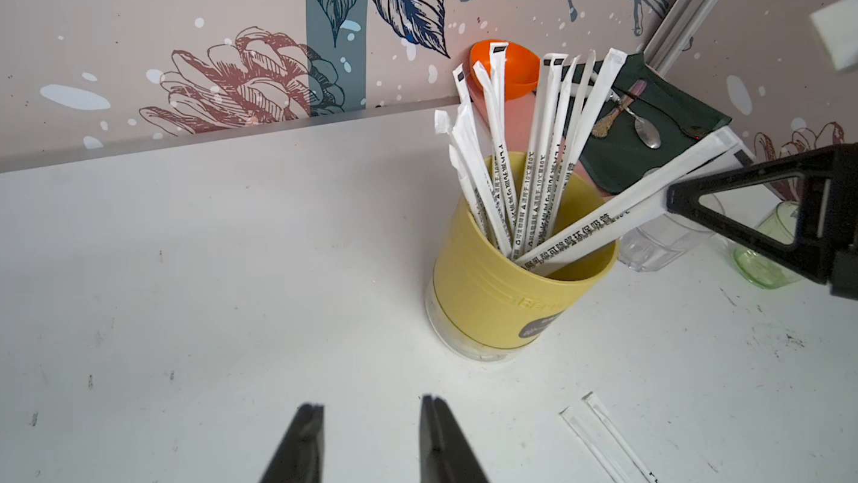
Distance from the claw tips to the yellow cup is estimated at twenty-three centimetres.
